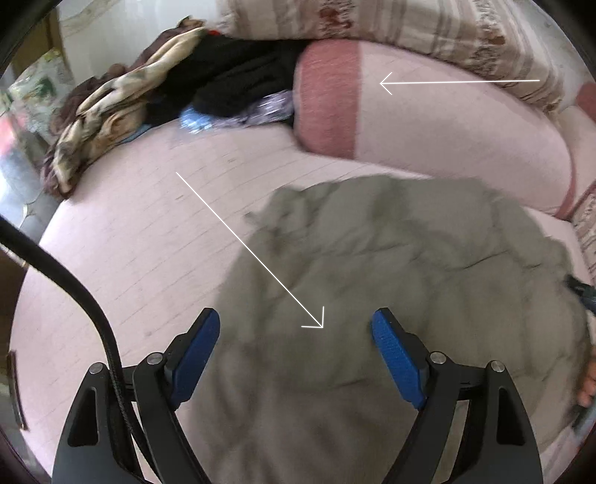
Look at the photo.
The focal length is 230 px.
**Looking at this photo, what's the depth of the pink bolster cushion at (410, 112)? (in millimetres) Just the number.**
282

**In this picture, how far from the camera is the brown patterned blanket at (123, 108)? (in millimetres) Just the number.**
306

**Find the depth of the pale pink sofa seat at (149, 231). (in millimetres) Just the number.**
255

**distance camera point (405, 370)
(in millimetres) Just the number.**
71

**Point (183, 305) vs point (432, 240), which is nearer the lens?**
point (432, 240)

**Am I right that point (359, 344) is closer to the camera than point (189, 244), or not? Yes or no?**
yes

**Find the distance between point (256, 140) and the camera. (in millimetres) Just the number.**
350

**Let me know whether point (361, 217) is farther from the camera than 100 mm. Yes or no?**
yes

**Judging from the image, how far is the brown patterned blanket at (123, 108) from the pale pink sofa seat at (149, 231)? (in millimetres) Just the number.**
322

